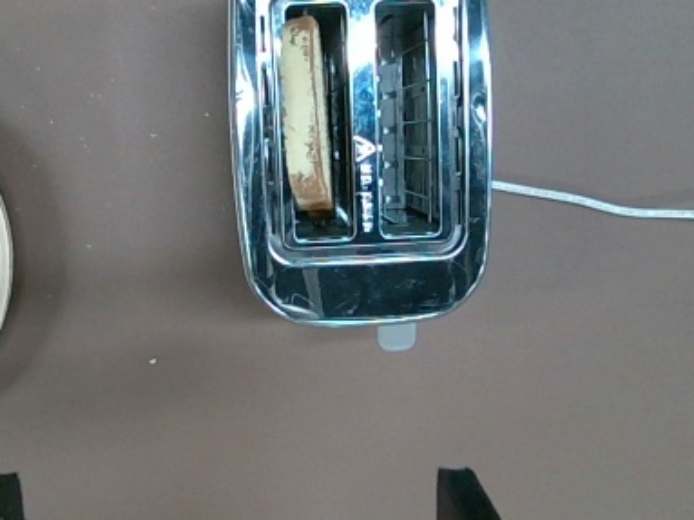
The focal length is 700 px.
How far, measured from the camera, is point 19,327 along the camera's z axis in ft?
1.923

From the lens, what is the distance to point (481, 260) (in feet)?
1.433

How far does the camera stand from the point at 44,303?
585mm

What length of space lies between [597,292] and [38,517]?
21.04 inches

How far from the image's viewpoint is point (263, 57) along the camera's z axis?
401 mm

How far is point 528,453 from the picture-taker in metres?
0.655

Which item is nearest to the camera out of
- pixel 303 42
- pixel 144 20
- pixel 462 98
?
pixel 303 42

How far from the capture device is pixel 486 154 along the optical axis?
42.7cm

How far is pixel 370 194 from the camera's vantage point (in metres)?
0.420

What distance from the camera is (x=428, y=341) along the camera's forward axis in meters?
0.628

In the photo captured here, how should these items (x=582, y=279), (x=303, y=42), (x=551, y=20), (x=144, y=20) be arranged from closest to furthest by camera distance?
1. (x=303, y=42)
2. (x=144, y=20)
3. (x=551, y=20)
4. (x=582, y=279)

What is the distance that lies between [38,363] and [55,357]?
0.015 m

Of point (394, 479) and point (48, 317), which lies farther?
point (394, 479)

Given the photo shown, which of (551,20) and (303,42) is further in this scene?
(551,20)

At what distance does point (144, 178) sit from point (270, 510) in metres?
0.316

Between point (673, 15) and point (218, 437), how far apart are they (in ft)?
1.744

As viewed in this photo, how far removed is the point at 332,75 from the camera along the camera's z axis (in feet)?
1.378

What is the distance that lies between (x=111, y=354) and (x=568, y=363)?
0.402m

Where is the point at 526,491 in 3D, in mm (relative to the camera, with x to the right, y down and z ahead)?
(161, 209, 660)

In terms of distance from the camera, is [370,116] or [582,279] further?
[582,279]

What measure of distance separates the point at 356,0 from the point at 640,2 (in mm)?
320

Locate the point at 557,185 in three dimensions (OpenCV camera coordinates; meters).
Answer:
(0.179, -0.064, 0.618)

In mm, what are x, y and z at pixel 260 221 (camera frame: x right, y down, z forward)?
(-52, -23, 414)
